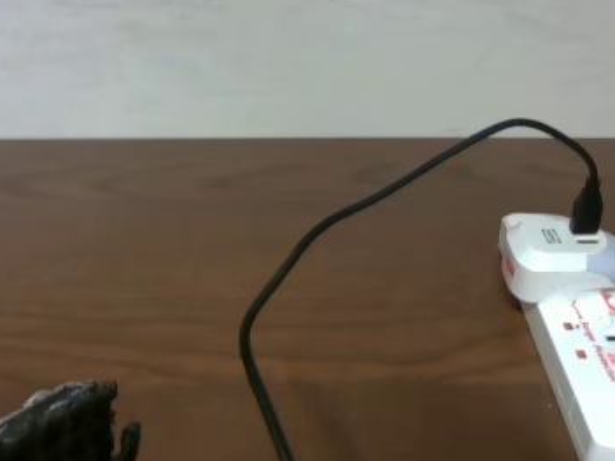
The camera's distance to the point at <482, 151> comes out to 22.5 inches.
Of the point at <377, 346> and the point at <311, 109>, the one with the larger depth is the point at <311, 109>.
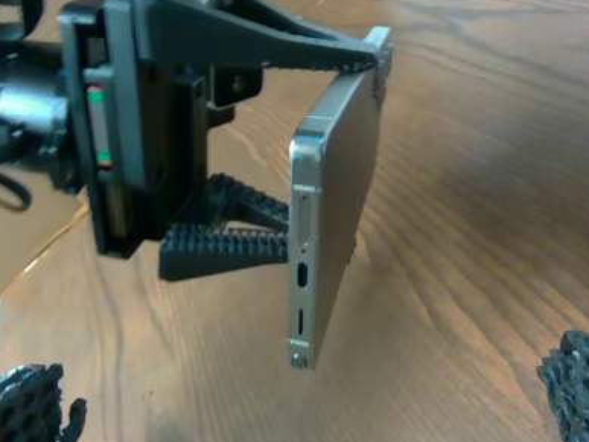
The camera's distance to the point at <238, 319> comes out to 16.6 inches.
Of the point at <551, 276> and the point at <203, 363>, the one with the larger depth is the point at <203, 363>.
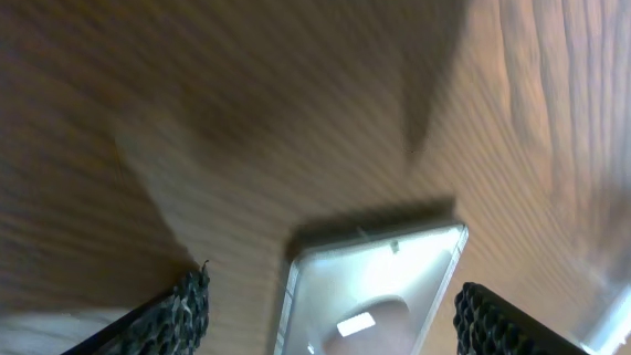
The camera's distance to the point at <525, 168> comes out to 6.6 inches.
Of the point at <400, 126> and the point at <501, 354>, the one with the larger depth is the point at <400, 126>.
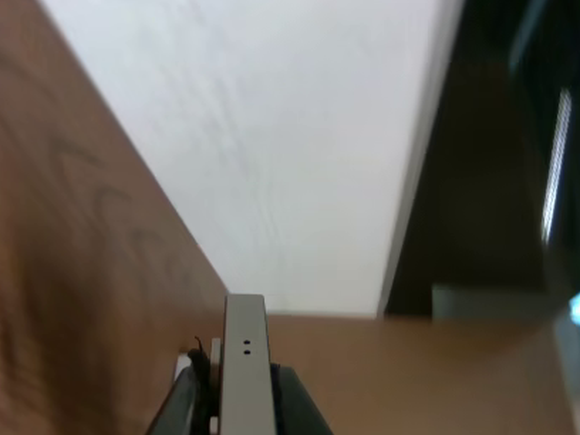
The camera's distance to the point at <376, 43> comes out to 17.8 inches.
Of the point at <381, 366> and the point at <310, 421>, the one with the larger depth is the point at <381, 366>.
